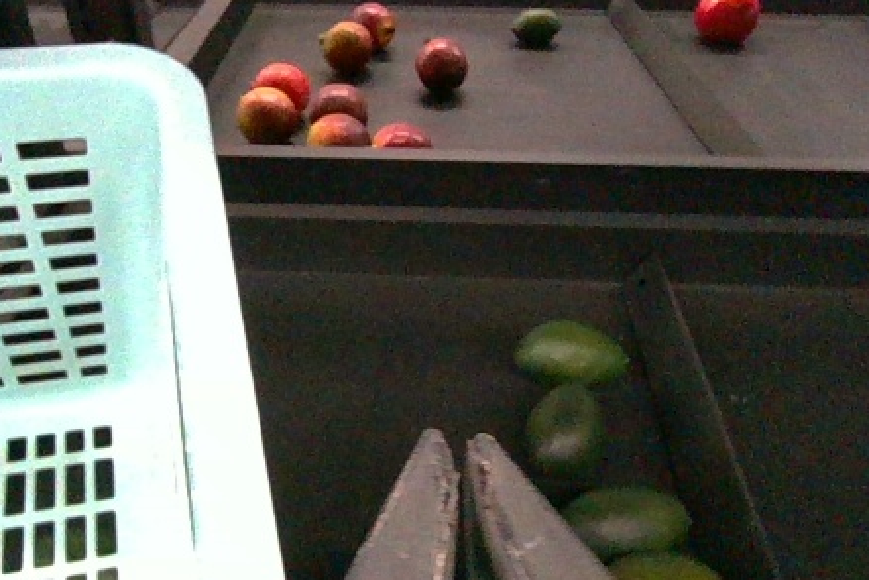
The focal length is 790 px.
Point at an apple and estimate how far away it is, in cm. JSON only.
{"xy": [726, 18], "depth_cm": 124.5}
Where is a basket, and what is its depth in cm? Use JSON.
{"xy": [14, 482], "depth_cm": 37.3}
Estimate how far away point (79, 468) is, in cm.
37.7
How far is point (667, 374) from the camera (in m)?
0.661
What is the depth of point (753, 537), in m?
0.506
